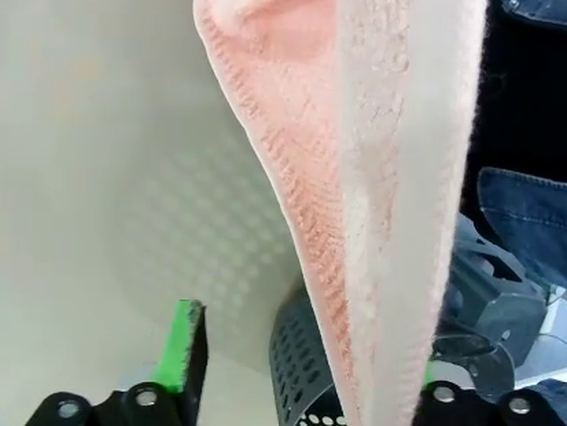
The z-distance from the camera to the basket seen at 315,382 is 0.40 meters.
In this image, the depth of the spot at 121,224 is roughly 0.50 meters.
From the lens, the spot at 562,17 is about 0.40 meters away.
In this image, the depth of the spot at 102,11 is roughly 0.44 meters.
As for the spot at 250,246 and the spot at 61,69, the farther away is the spot at 250,246.
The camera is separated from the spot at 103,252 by 0.51 meters.
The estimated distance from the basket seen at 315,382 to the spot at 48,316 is 0.32 meters.
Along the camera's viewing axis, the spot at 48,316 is 0.52 meters out.
